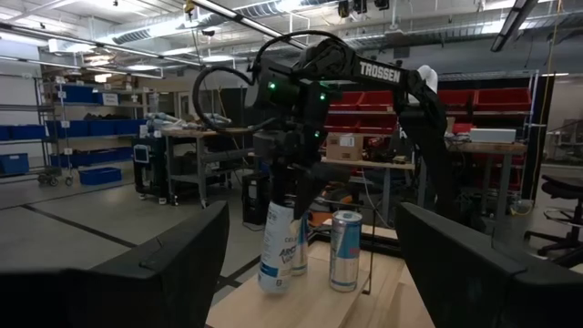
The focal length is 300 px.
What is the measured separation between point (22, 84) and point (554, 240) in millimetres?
7175

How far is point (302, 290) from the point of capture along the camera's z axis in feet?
1.740

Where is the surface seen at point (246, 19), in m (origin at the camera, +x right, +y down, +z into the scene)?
(-0.663, -2.080, 4.145)

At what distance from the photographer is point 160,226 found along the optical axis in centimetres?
320.0

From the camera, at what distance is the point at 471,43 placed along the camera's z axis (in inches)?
188.67

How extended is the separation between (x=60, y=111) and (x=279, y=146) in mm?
5547

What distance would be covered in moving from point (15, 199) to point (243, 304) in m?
5.214

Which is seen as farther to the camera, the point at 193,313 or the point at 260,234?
the point at 260,234

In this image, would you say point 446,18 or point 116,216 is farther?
point 446,18

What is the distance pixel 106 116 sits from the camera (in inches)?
197.16

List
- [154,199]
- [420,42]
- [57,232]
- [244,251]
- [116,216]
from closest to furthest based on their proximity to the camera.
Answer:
1. [244,251]
2. [57,232]
3. [116,216]
4. [154,199]
5. [420,42]

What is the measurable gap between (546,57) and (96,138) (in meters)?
7.308

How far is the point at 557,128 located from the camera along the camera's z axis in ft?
14.277

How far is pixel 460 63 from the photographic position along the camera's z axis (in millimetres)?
4878

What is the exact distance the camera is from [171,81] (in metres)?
5.291

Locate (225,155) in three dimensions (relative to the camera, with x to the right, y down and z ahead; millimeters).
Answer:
(-865, -147, 3762)

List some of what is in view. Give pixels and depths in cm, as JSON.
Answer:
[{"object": "white can", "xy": [276, 255], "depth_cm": 47.7}]

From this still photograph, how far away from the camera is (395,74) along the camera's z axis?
1.697 feet
